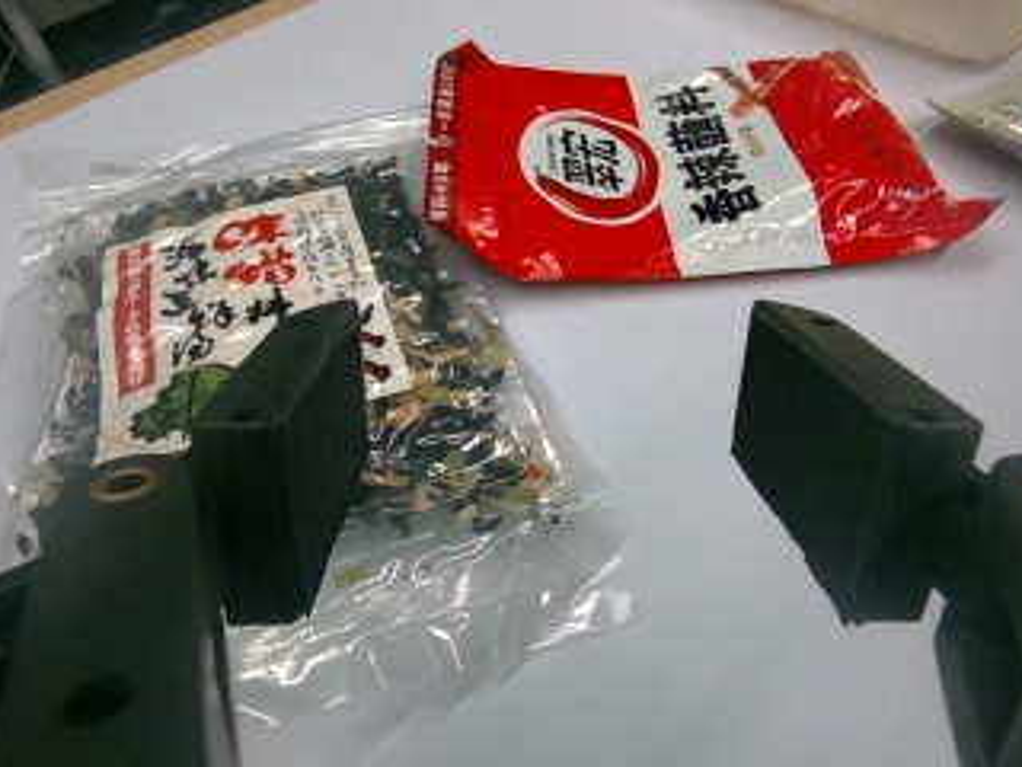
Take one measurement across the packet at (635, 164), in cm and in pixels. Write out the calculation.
Real size ≈ 20.3 cm
Opposite edges: (430, 159), (931, 172)
Size in the image = √((931 - 430)² + (172 - 159)²) = 501 px
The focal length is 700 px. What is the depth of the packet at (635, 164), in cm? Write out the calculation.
Depth = focal length · real size / size in the image = 700 · 20.3 / 501 = 28.4 cm
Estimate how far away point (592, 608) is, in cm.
19.5
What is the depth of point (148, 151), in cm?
34.4
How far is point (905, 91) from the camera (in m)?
0.345
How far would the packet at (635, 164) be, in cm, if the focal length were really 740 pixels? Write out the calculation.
Depth = focal length · real size / size in the image = 740 · 20.3 / 501 = 30.0 cm
